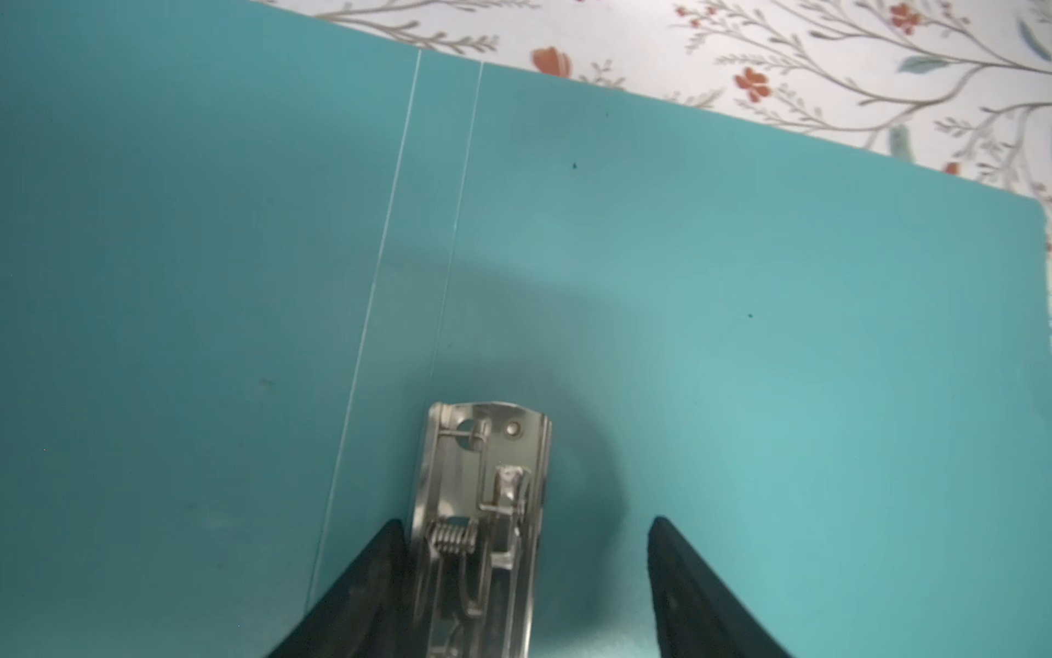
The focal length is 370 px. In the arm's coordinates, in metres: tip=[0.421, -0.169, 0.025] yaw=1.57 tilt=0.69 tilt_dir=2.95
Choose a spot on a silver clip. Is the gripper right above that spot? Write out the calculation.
Silver clip: at (484, 458)
Spot straight below the gripper: (520, 537)
Gap right in the picture ≈ -0.010 m
Gap up in the picture ≈ 0.019 m
Picture right, in the arm's axes = (cos(yaw), sin(yaw)) = (cos(1.57), sin(1.57)) = (0.001, 1.000)
Picture up, in the arm's axes = (-sin(yaw), cos(yaw)) = (-1.000, 0.001)
Move = gap right * picture right + gap up * picture up = -0.010 * (0.001, 1.000) + 0.019 * (-1.000, 0.001) = (-0.019, -0.010) m
New position = tip + move = (0.421, -0.169) + (-0.019, -0.010) = (0.402, -0.179) m
Length of the move = sqrt((-0.019)^2 + (-0.010)^2) = 0.021 m
Lined up (within 0.02 m)? 0.021 >= 0.02, so no
